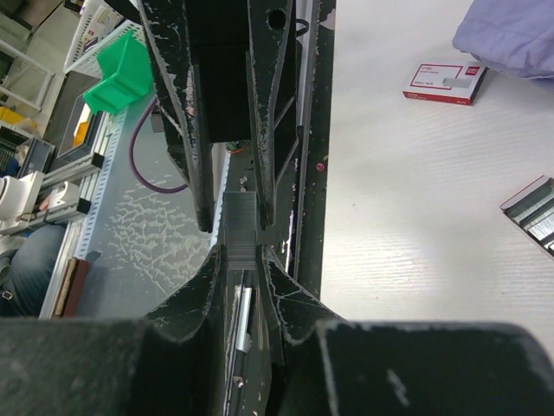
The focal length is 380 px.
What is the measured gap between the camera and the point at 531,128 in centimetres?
33.1

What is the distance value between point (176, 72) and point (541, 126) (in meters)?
0.316

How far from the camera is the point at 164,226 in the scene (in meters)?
0.574

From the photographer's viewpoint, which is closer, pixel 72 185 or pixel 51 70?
pixel 72 185

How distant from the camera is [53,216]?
2.577 feet

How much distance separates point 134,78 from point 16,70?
4.574 m

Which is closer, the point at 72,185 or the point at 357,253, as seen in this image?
the point at 357,253

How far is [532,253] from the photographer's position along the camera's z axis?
0.978 feet

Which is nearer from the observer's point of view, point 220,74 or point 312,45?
point 220,74

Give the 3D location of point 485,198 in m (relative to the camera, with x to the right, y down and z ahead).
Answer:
(0.176, -0.008, 0.331)

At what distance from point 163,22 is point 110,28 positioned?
0.919 metres

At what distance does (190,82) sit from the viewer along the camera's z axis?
146 millimetres

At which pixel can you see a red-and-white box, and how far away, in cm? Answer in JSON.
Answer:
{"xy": [446, 82], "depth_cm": 37.9}

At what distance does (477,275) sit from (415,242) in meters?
0.057

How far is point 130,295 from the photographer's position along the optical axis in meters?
0.561

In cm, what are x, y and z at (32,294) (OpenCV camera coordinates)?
(-52.6, 18.5, 75.9)

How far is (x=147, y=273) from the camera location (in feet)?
1.826

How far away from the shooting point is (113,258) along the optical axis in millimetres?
628
